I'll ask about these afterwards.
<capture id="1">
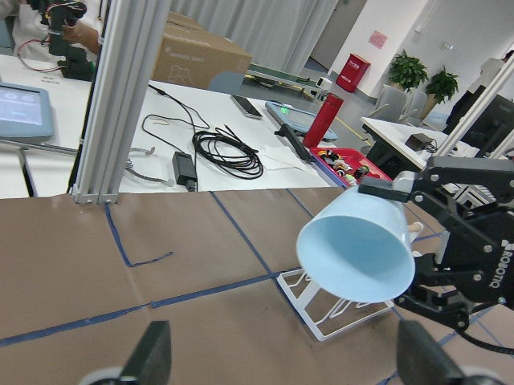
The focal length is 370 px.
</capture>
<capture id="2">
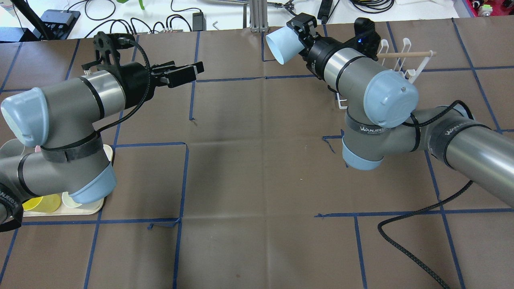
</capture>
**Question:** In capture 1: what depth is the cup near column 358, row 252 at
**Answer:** Approx. 37 centimetres.

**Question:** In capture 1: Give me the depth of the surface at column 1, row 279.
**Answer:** Approx. 46 centimetres.

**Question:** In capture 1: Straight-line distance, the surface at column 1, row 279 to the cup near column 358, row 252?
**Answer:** Approx. 43 centimetres.

